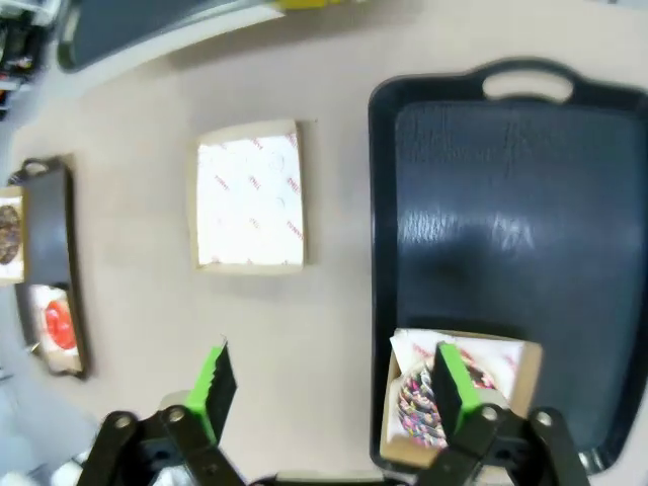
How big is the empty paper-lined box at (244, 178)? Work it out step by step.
Actual span ≈ 16.3 cm
Opposite edges: (241, 124), (250, 274)
Span in the image = √((250 − 241)² + (274 − 124)²) = 150 px
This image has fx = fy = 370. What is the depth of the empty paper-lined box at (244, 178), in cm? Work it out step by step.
Depth = focal length × actual span / span in the image = 370 × 16.3 / 150 = 40.2 cm
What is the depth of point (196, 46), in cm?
38.4
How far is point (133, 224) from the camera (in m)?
0.451
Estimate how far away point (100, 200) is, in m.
0.472
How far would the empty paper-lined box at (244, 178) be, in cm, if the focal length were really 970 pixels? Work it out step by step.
Depth = focal length × actual span / span in the image = 970 × 16.3 / 150 = 105.4 cm
